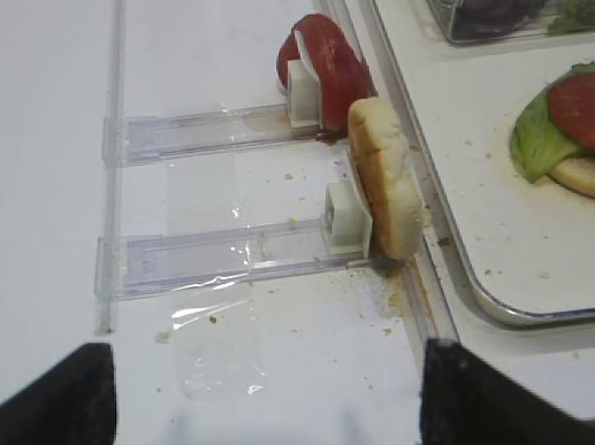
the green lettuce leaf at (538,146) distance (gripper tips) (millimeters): 289
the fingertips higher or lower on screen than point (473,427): higher
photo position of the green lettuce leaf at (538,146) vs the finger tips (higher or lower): higher
